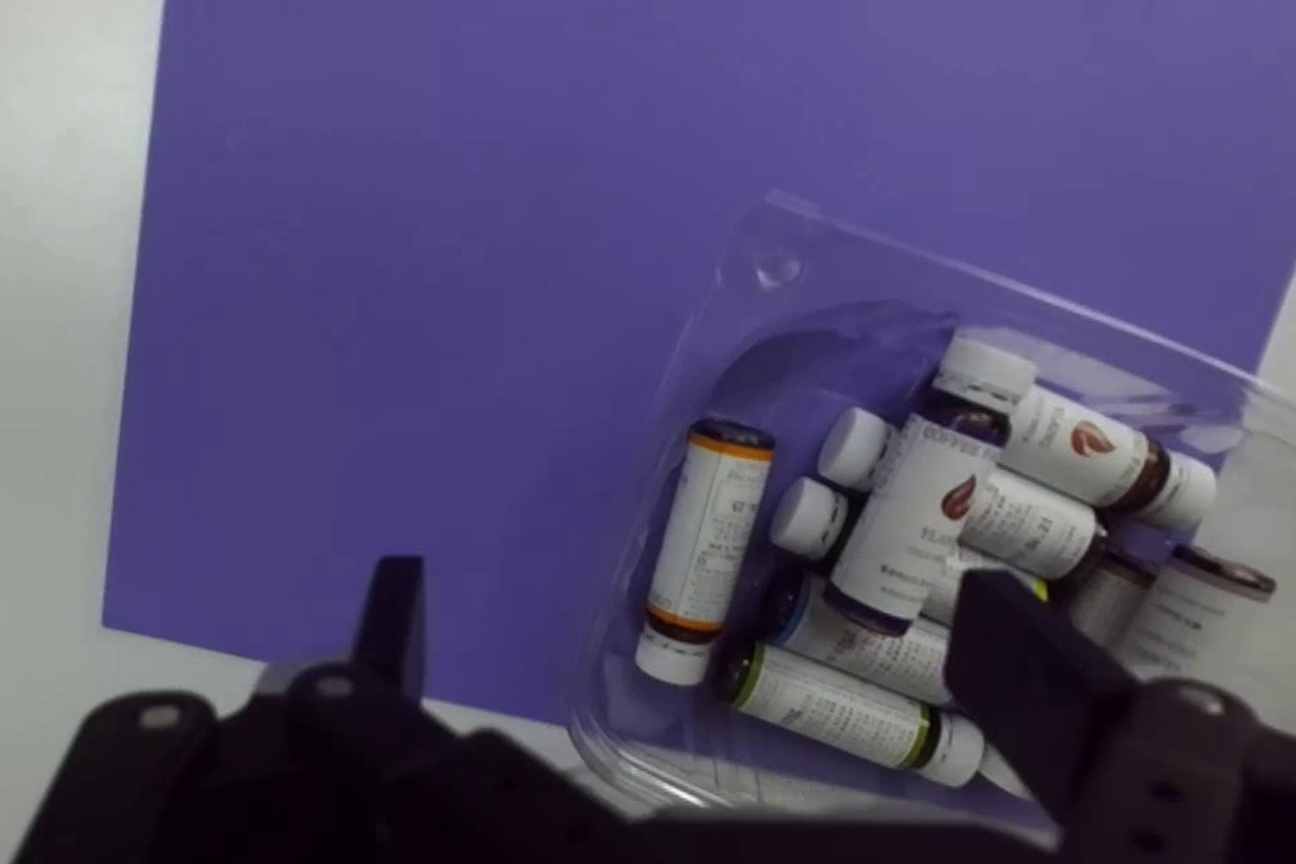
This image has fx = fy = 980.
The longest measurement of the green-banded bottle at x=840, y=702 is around 3.1 in.
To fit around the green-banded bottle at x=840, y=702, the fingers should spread 0.8 in.
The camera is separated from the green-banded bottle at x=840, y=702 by 11.3 in.
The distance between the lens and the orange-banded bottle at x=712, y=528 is 11.0 in.
